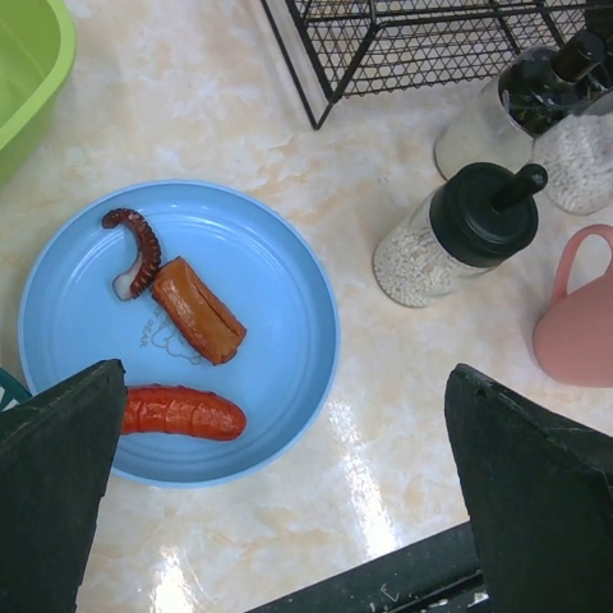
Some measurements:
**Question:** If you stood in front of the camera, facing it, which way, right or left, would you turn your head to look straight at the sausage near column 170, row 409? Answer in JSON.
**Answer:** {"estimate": "right"}

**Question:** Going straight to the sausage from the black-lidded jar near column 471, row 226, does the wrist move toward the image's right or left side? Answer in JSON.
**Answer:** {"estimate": "left"}

